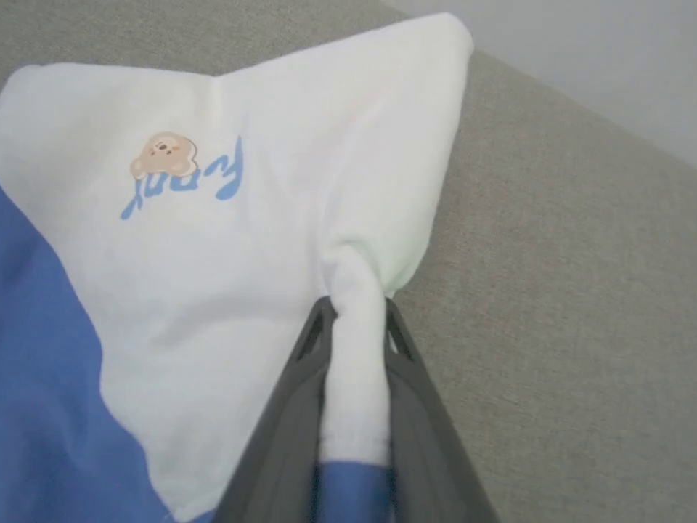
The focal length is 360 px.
- nearer item, pixel [125, 373] vs pixel [583, 244]: pixel [125, 373]
- measured depth of pixel [131, 200]: 5.6 inches
- pixel [1, 203] depth (from camera): 5.4 inches
- distant one of pixel [515, 209], pixel [45, 293]: pixel [515, 209]
